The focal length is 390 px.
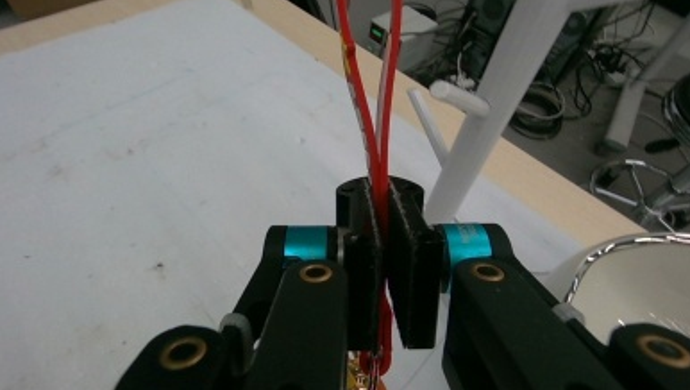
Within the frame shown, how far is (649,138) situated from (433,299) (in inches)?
67.51

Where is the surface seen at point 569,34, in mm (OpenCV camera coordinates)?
(794, -567, 1388)

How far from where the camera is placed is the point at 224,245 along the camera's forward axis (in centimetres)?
27.3

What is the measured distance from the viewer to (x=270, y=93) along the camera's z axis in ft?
1.233

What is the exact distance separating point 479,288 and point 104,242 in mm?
275

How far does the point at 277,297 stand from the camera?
6.4 cm

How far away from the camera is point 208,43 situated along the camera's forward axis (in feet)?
1.363

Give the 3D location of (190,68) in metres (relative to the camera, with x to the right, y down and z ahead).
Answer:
(-0.156, -0.127, 0.386)

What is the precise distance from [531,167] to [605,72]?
156.1 cm

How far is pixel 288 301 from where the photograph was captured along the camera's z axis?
0.063 meters

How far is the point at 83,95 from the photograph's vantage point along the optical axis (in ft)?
1.147

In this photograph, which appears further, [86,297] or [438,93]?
[86,297]

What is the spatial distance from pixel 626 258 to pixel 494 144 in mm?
87

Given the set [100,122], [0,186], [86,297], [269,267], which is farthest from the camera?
[100,122]

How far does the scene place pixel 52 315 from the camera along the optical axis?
9.15 inches

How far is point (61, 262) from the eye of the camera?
0.253 metres

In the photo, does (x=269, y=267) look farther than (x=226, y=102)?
No

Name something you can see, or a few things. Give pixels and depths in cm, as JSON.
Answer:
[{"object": "white peg stand", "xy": [512, 99], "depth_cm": 17.5}, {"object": "bowl", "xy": [646, 260], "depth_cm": 19.5}]
